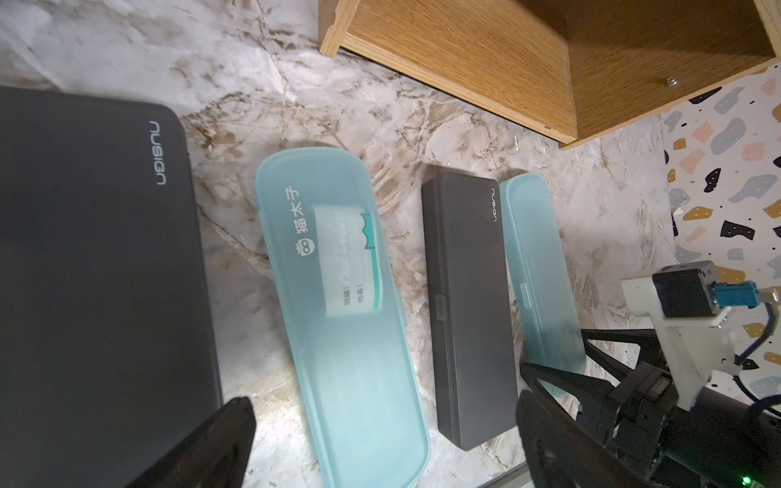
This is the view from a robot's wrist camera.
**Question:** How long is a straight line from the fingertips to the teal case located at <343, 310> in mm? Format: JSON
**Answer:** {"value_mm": 78}

